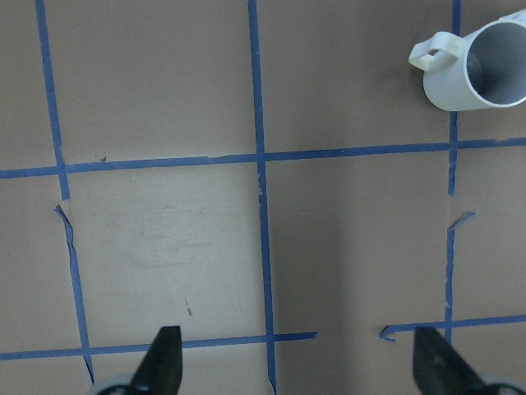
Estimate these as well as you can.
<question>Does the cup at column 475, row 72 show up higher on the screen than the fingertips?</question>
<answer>yes</answer>
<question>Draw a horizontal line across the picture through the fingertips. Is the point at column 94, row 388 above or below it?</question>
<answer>below</answer>
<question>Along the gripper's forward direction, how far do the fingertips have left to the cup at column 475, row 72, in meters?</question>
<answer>0.320 meters</answer>
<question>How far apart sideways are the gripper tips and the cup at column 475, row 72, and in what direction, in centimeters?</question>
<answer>right 23.7 centimeters</answer>
